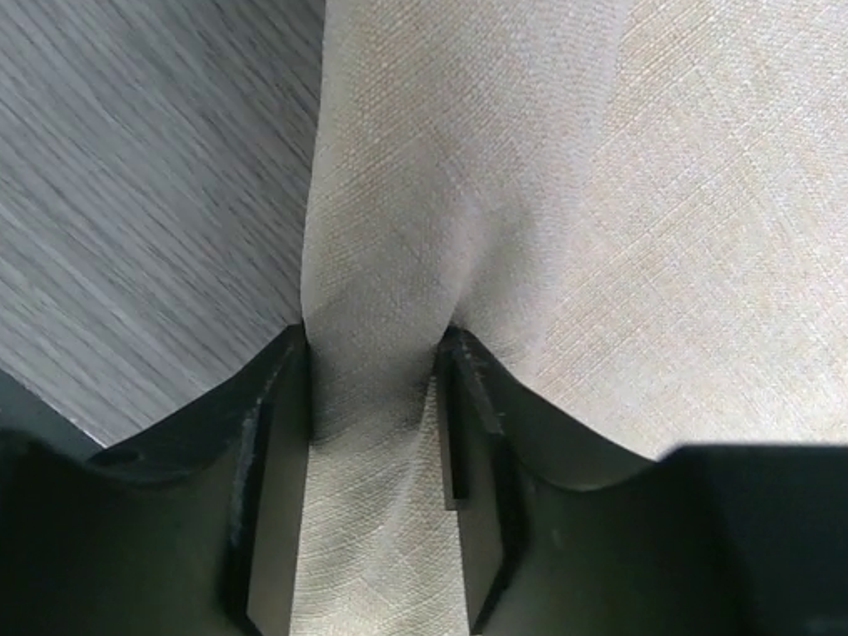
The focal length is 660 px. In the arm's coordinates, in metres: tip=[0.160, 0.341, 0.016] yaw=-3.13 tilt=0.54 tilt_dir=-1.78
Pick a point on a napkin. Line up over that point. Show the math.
Napkin: pixel (723, 121)
Where the gripper would land: (379, 348)
Gap right in the picture ≈ 0.080 m
Gap up in the picture ≈ 0.049 m
Picture right, in the arm's axes = (cos(yaw), sin(yaw)) = (cos(-3.13), sin(-3.13)) = (-1.000, -0.012)
Picture up, in the arm's axes = (-sin(yaw), cos(yaw)) = (0.012, -1.000)
Move = gap right · picture right + gap up · picture up = 0.080 · (-1.000, -0.012) + 0.049 · (0.012, -1.000) = (-0.079, -0.050) m
New position = tip + move = (0.160, 0.341) + (-0.079, -0.050) = (0.081, 0.291) m
Length of the move = √((-0.079)² + (-0.050)²) = 0.093 m
Lined up before the move (within 0.02 m)? 0.093 ≥ 0.02, so no
